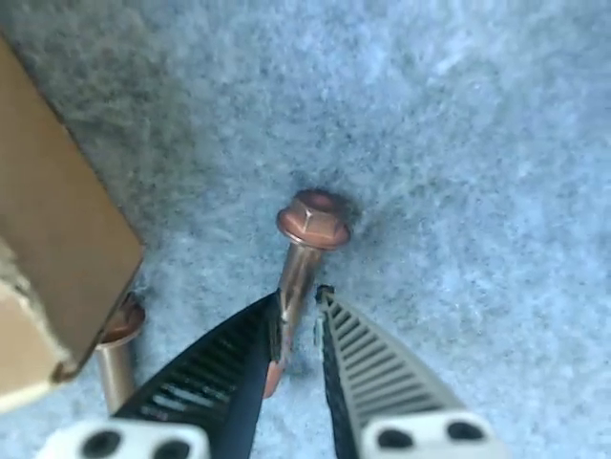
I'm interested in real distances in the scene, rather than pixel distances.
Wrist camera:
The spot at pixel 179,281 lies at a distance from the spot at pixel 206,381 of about 4.8 centimeters.
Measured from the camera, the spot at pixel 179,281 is 13.3 centimeters away.
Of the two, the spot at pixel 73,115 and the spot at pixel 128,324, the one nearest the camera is the spot at pixel 73,115.
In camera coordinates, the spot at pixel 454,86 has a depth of 10.9 centimeters.
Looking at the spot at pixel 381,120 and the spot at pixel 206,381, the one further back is the spot at pixel 381,120.
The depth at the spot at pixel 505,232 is 12.9 centimeters.
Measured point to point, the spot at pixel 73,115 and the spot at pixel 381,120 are 7.8 centimeters apart.
